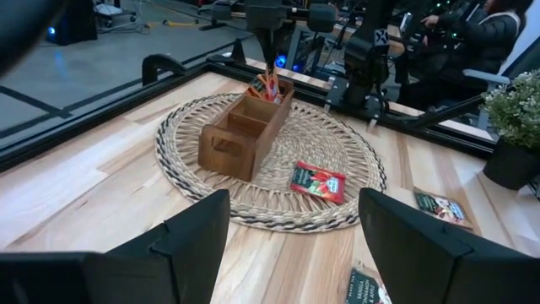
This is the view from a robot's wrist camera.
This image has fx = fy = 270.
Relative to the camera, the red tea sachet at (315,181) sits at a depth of 0.391 metres.
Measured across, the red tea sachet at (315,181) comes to 0.075 metres.
